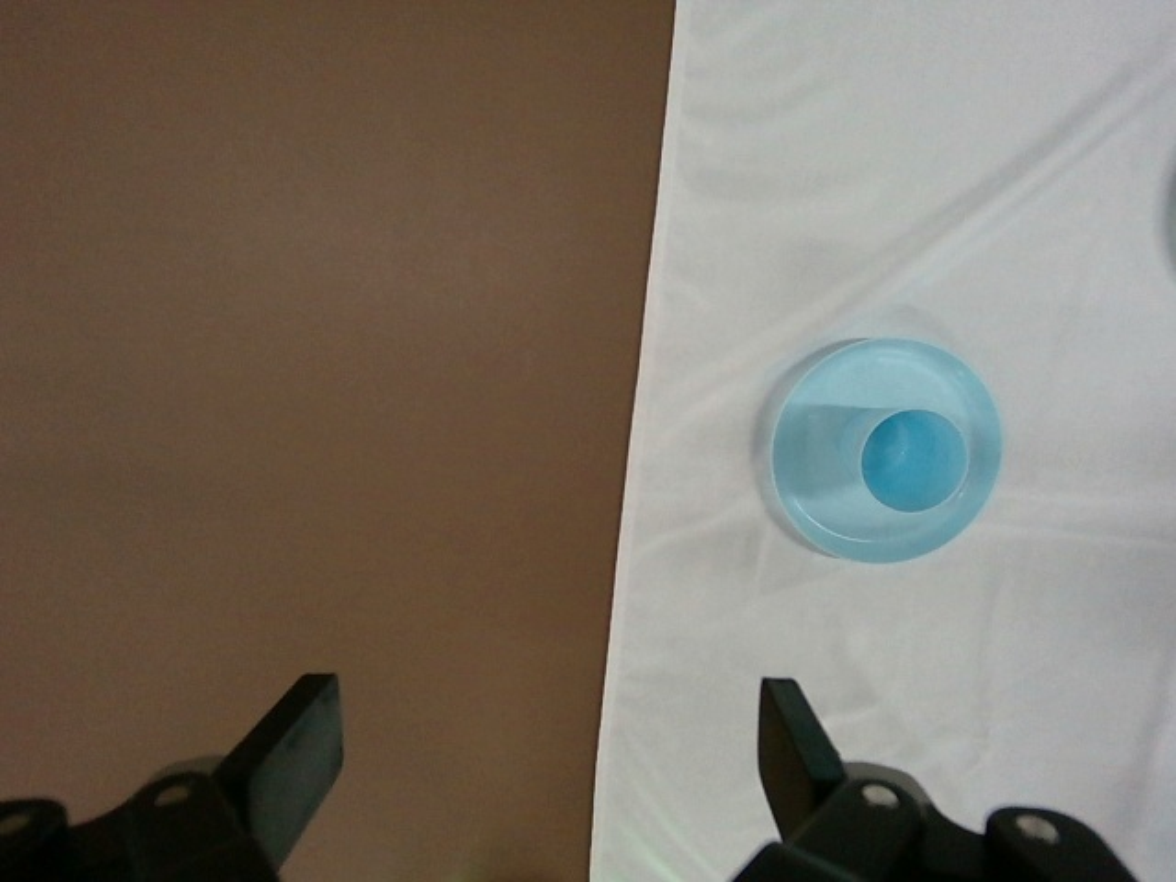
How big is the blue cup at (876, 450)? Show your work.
Physical span ≈ 19.4 cm
Edge pixels: (761, 450), (1000, 450)
Span in the image = 1000 − 761 = 239 px
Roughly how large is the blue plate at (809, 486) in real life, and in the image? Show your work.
Physical span ≈ 19.5 cm
Edge pixels: (763, 451), (1002, 451)
Span in the image = 1002 − 763 = 239 px
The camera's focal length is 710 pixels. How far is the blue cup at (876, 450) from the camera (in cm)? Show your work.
Distance = focal length × physical span / span in the image = 710 × 19.4 / 239 = 57.6 cm
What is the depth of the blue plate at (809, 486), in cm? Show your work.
Distance = focal length × physical span / span in the image = 710 × 19.5 / 239 = 57.9 cm
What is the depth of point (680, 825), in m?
0.652
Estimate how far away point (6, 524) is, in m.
0.620
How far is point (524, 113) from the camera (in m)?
0.551
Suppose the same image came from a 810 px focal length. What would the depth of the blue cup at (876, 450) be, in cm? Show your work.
Distance = focal length × physical span / span in the image = 810 × 19.4 / 239 = 65.7 cm
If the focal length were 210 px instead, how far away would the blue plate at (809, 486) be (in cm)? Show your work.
Distance = focal length × physical span / span in the image = 210 × 19.5 / 239 = 17.1 cm
